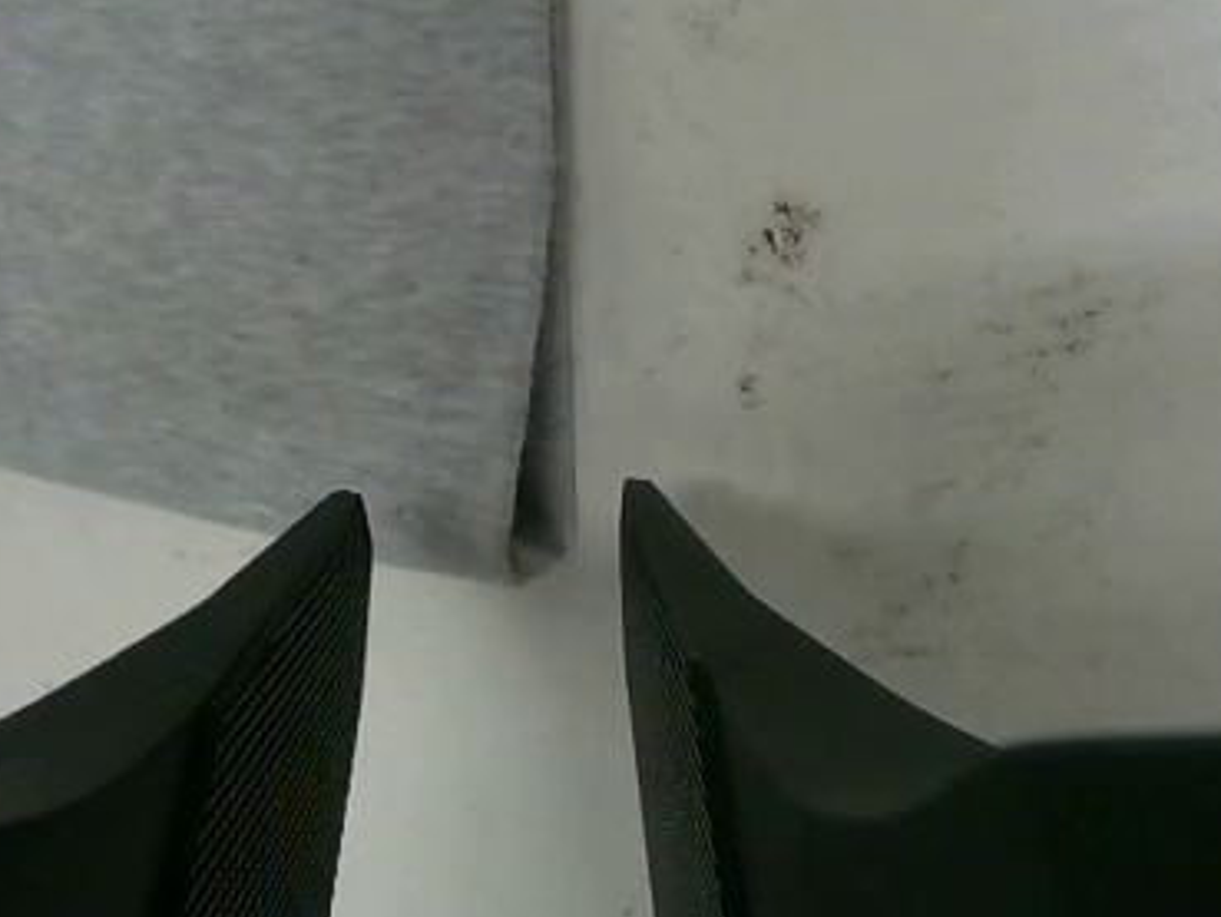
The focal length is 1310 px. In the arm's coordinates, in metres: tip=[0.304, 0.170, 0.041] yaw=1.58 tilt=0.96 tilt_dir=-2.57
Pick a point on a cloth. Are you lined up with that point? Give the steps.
Cloth: pixel (11, 28)
Spot straight below the gripper: (596, 482)
Offset right in the image ≈ -0.115 m
Offset up in the image ≈ 0.067 m
Image right, in the arm's axes = (cos(yaw), sin(yaw)) = (cos(1.58), sin(1.58)) = (-0.009, 1.000)
Image up, in the arm's axes = (-sin(yaw), cos(yaw)) = (-1.000, -0.009)
Move = offset right × image right + offset up × image up = -0.115 × (-0.009, 1.000) + 0.067 × (-1.000, -0.009) = (-0.066, -0.116) m
New position = tip + move = (0.304, 0.170) + (-0.066, -0.116) = (0.238, 0.054) m
Distance to move = √((-0.066)² + (-0.116)²) = 0.133 m
Lined up (within 0.02 m)? 0.133 ≥ 0.02, so no
